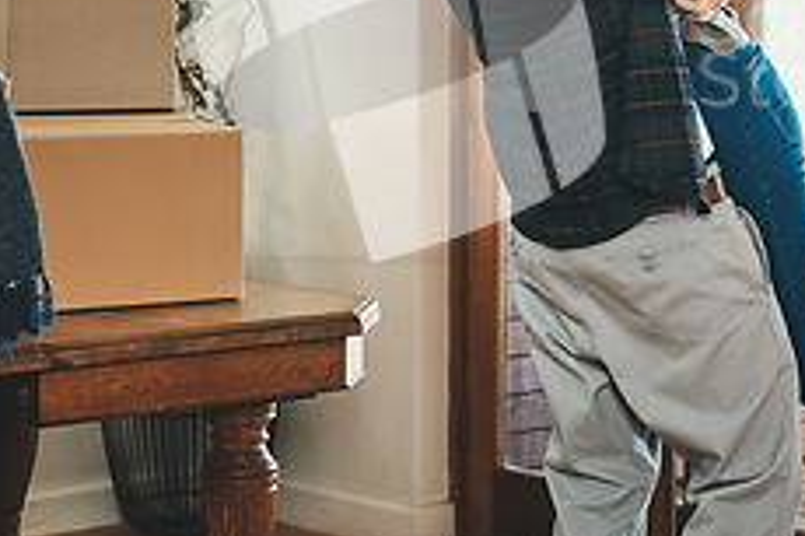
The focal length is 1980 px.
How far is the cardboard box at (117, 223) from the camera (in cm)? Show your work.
Edge pixels: (35, 200), (243, 200)
Physical size ≈ 30.2 cm
Apparent size = 243 - 35 = 208 px
Depth = focal length × physical size / apparent size = 1980 × 30.2 / 208 = 287.5 cm
